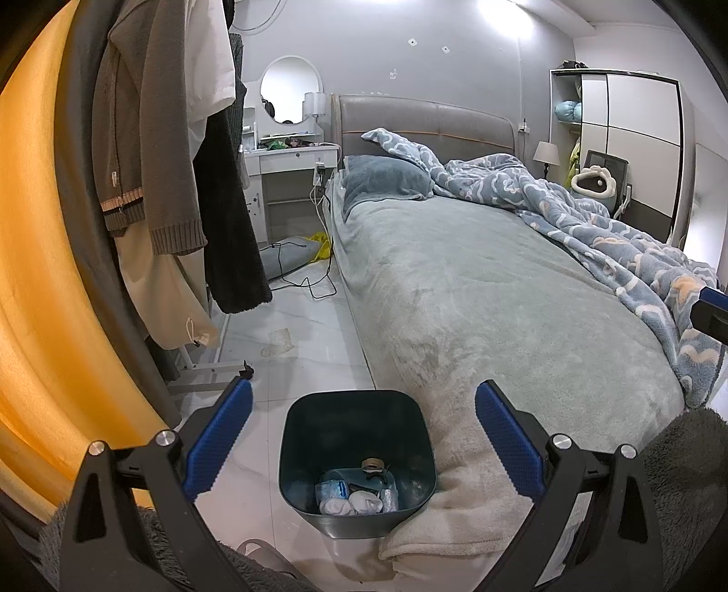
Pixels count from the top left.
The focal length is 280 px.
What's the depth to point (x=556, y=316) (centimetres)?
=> 36.4 cm
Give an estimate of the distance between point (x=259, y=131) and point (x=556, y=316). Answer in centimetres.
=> 196.0 cm
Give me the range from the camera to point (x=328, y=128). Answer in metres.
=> 1.620 m
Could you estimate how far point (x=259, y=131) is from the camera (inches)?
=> 61.2 in
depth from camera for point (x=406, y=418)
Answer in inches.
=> 17.8 in
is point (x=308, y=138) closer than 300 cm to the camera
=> yes
